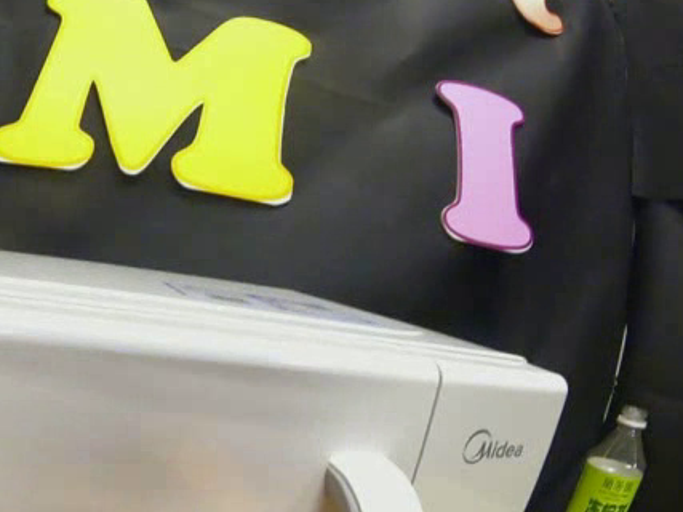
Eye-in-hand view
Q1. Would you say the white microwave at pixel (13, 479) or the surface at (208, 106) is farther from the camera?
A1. surface at (208, 106)

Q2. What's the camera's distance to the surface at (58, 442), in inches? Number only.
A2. 3.8

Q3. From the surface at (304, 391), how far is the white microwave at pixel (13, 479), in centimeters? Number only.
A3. 8.0

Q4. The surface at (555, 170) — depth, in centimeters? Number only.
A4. 87.6

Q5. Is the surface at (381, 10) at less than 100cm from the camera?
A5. yes

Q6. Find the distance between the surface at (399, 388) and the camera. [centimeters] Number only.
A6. 14.6

